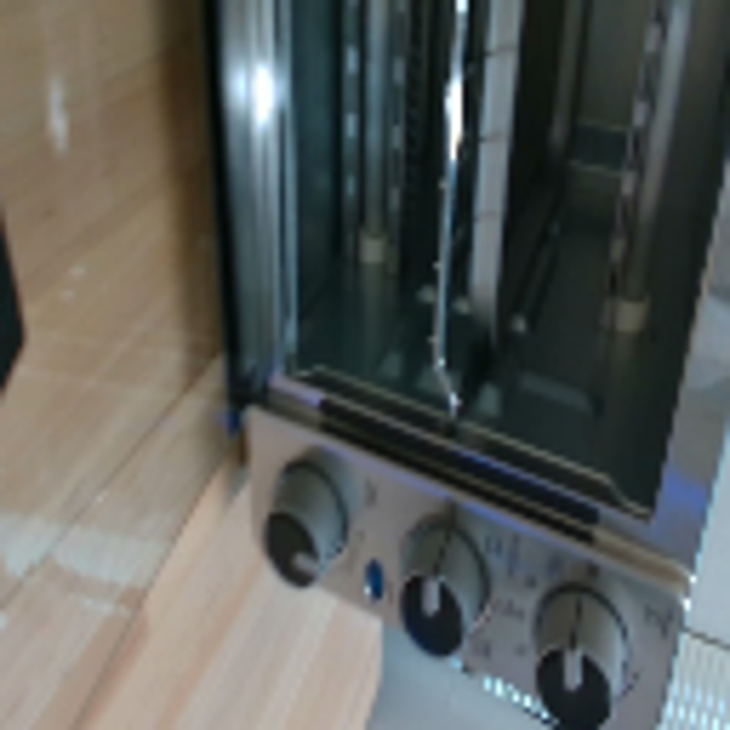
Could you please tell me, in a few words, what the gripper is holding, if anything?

Nothing that can be seen

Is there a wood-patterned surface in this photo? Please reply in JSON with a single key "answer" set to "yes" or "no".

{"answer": "yes"}

For this image, determine the depth of point [322, 567].

Roughly 0.309 m.

Point [162, 430] and point [179, 681]: which of them is farther from the lens?

The farther one is point [179, 681].

How far back from the lens is point [516, 647]?

The camera is 0.310 m from point [516, 647].

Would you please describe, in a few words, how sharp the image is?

Blurry and low in detail

Does the oven at [459, 259] or point [692, 379] sit farther from the camera?

The more distant is the oven at [459, 259].

